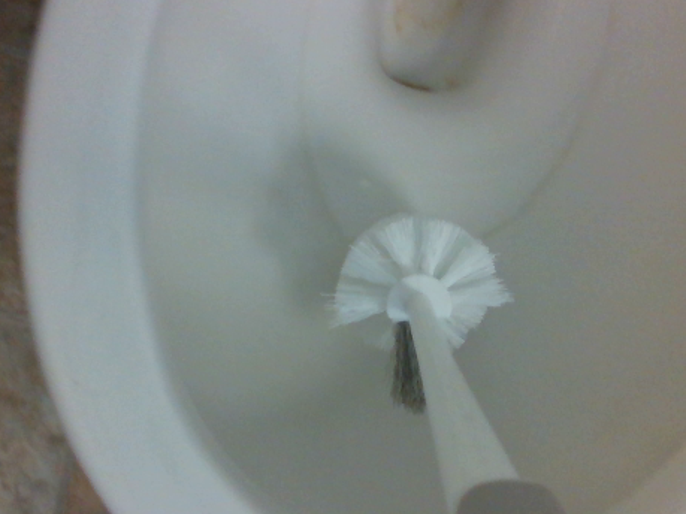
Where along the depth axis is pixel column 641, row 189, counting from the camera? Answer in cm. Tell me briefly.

About 45.3 cm from the camera.

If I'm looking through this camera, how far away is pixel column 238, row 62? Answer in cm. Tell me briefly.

Approximately 41.0 cm.

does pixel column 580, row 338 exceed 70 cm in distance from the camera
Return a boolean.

false

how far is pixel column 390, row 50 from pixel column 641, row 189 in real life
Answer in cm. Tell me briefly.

Around 16.5 cm, point to point.

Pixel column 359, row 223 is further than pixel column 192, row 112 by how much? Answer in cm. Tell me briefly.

Roughly 8.7 cm.

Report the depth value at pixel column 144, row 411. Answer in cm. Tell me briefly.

The depth is 30.6 cm.

